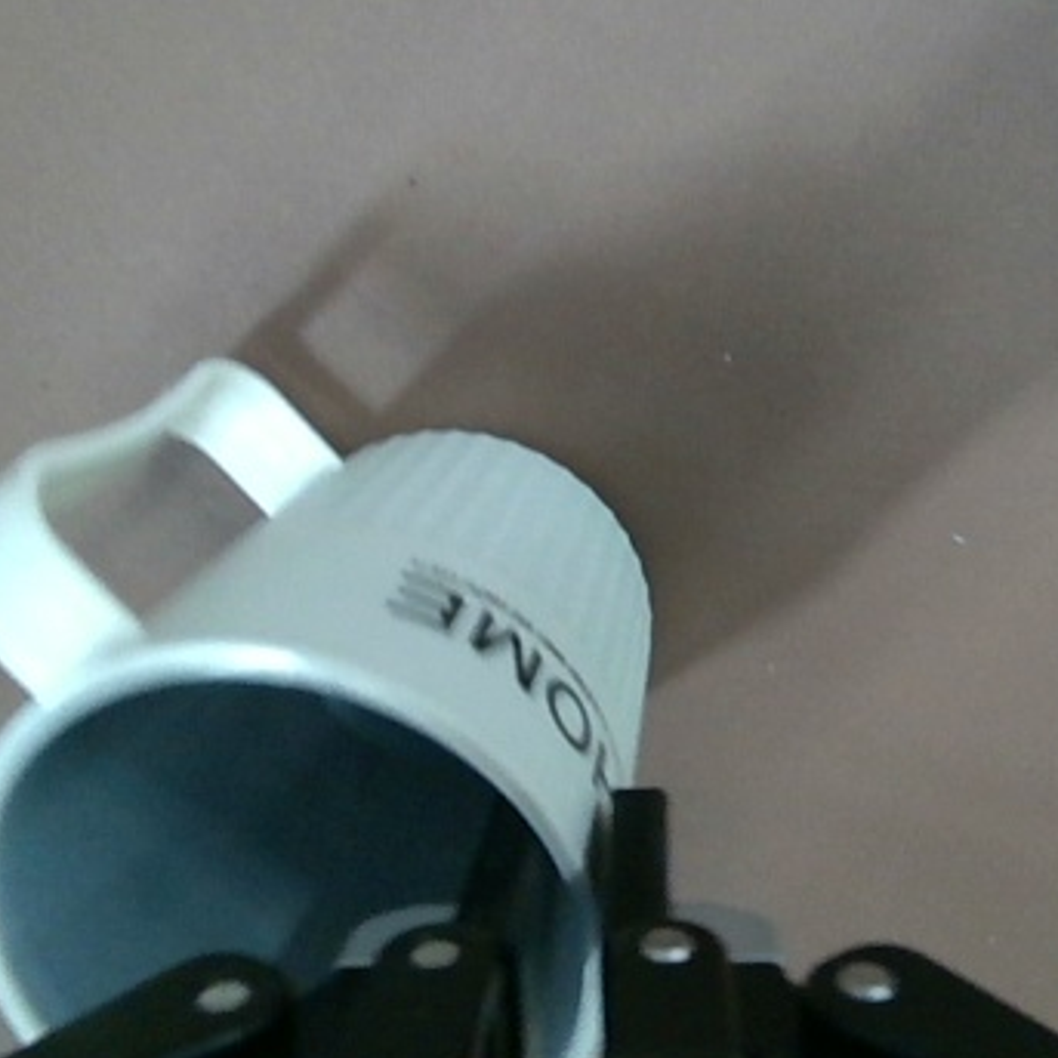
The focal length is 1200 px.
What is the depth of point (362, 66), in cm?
20.4
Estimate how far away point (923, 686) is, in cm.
24.0
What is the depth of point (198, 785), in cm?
18.4
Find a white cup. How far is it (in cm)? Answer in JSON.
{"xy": [266, 766], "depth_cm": 20.0}
